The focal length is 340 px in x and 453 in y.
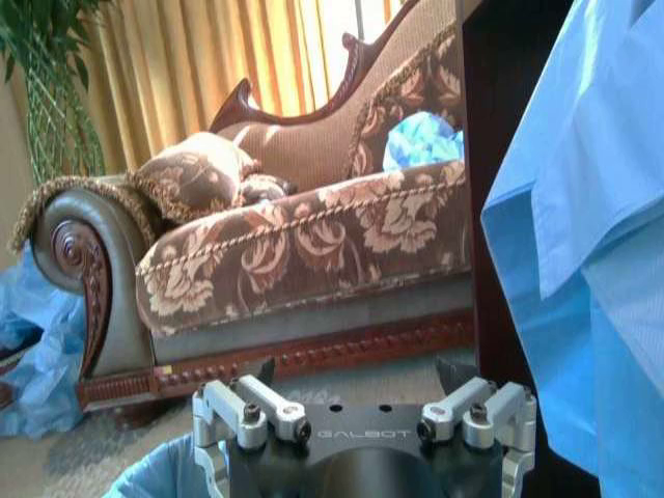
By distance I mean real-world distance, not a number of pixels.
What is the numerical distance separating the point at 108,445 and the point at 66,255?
0.461 meters

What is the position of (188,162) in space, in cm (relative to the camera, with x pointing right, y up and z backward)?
(-48.7, 23.1, -111.4)

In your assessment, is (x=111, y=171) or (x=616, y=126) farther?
(x=111, y=171)

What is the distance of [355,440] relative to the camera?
0.396 ft

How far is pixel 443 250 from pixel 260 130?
122.8 cm

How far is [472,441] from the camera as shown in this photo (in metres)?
0.118

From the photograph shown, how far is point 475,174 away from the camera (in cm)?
56.4

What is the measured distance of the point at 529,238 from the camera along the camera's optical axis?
26.8 cm

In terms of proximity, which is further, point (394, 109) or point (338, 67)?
point (338, 67)

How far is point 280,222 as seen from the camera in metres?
0.901

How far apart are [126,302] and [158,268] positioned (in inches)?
6.99

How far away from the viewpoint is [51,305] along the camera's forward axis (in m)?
1.317

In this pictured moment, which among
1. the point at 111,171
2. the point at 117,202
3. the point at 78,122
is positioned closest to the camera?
the point at 117,202

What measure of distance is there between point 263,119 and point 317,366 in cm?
115.6

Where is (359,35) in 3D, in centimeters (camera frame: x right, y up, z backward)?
(16.2, 110.6, -226.0)

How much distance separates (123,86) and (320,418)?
2999mm

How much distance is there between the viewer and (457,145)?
1.069 m

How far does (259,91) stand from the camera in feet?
7.902

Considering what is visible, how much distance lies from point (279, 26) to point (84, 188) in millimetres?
1757

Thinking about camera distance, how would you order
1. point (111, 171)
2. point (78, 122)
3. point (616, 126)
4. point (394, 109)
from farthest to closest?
1. point (111, 171)
2. point (78, 122)
3. point (394, 109)
4. point (616, 126)

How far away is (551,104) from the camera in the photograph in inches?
8.37

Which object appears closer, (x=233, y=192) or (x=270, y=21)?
(x=233, y=192)

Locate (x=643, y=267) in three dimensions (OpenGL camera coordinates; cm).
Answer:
(13.5, -0.4, -14.7)
